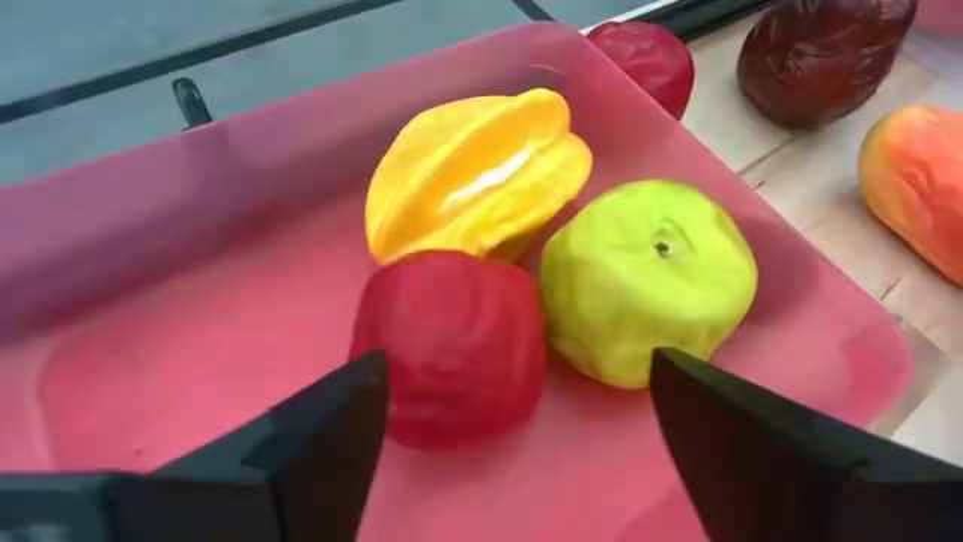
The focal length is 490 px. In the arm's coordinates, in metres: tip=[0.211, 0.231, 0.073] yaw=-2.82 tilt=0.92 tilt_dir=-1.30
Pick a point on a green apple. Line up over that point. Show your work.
Green apple: at (650, 279)
Where the gripper would land: (514, 402)
Offset right in the image ~ 0.041 m
Offset up in the image ~ 0.035 m
Image right, in the arm's axes = (cos(yaw), sin(yaw)) = (cos(-2.82), sin(-2.82)) = (-0.949, -0.316)
Image up, in the arm's axes = (-sin(yaw), cos(yaw)) = (0.316, -0.949)
Move = offset right * image right + offset up * image up = 0.041 * (-0.949, -0.316) + 0.035 * (0.316, -0.949) = (-0.028, -0.046) m
Target = tip + move = (0.211, 0.231) + (-0.028, -0.046) = (0.183, 0.185) m
Distance to move = sqrt((-0.028)**2 + (-0.046)**2) = 0.054 m
Lined up before the move (within 0.02 m)? 0.054 >= 0.02, so no
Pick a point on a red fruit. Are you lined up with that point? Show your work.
Red fruit: at (449, 347)
Where the gripper would land: (514, 402)
Offset right in the image ~ -0.019 m
Offset up in the image ~ 0.010 m
Image right, in the arm's axes = (cos(yaw), sin(yaw)) = (cos(-2.82), sin(-2.82)) = (-0.949, -0.316)
Image up, in the arm's axes = (-sin(yaw), cos(yaw)) = (0.316, -0.949)
Move = offset right * image right + offset up * image up = -0.019 * (-0.949, -0.316) + 0.010 * (0.316, -0.949) = (0.021, -0.003) m
Target = tip + move = (0.211, 0.231) + (0.021, -0.003) = (0.232, 0.228) m
Distance to move = sqrt(0.021**2 + (-0.003)**2) = 0.021 m
Lined up (within 0.02 m)? 0.021 >= 0.02, so no
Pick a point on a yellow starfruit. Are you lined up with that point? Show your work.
Yellow starfruit: at (473, 166)
Where the gripper would land: (514, 402)
Offset right in the image ~ -0.012 m
Offset up in the image ~ 0.086 m
Image right, in the arm's axes = (cos(yaw), sin(yaw)) = (cos(-2.82), sin(-2.82)) = (-0.949, -0.316)
Image up, in the arm's axes = (-sin(yaw), cos(yaw)) = (0.316, -0.949)
Move = offset right * image right + offset up * image up = -0.012 * (-0.949, -0.316) + 0.086 * (0.316, -0.949) = (0.039, -0.078) m
Target = tip + move = (0.211, 0.231) + (0.039, -0.078) = (0.250, 0.153) m
Distance to move = sqrt(0.039**2 + (-0.078)**2) = 0.087 m
Lined up (within 0.02 m)? 0.087 >= 0.02, so no
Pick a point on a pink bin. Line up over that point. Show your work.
Pink bin: at (181, 347)
Where the gripper would land: (514, 402)
Offset right in the image ~ -0.121 m
Offset up in the image ~ 0.034 m
Image right, in the arm's axes = (cos(yaw), sin(yaw)) = (cos(-2.82), sin(-2.82)) = (-0.949, -0.316)
Image up, in the arm's axes = (-sin(yaw), cos(yaw)) = (0.316, -0.949)
Move = offset right * image right + offset up * image up = -0.121 * (-0.949, -0.316) + 0.034 * (0.316, -0.949) = (0.126, 0.006) m
Target = tip + move = (0.211, 0.231) + (0.126, 0.006) = (0.337, 0.237) m
Distance to move = sqrt(0.126**2 + 0.006**2) = 0.126 m
Lined up before the move (within 0.02 m)? 0.126 >= 0.02, so no
